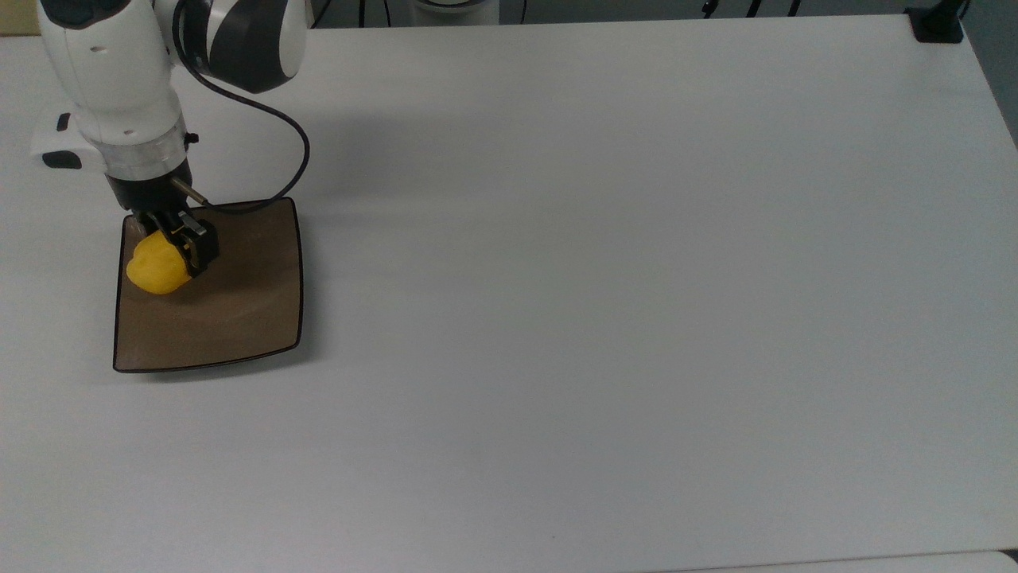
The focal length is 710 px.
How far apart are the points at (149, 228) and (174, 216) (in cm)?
11.1
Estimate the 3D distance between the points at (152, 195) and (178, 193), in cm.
2.6
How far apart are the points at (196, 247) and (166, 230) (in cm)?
4.3
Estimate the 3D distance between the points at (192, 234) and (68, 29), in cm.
24.1
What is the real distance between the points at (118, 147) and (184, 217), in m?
0.124
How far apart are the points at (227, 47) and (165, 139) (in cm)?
10.2
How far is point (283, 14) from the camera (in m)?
0.612
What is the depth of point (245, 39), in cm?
59.9
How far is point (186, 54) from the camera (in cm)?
62.0
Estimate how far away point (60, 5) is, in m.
0.520
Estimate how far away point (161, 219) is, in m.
0.731
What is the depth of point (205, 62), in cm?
62.4
